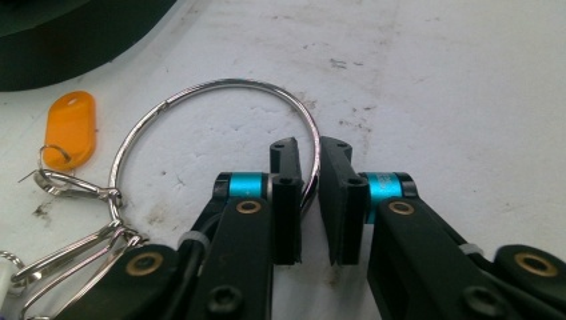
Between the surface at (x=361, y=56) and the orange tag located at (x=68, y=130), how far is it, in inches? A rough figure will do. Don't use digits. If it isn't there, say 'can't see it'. Six inches
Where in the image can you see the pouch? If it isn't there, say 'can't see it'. can't see it
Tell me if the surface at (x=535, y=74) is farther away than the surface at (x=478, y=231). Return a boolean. True
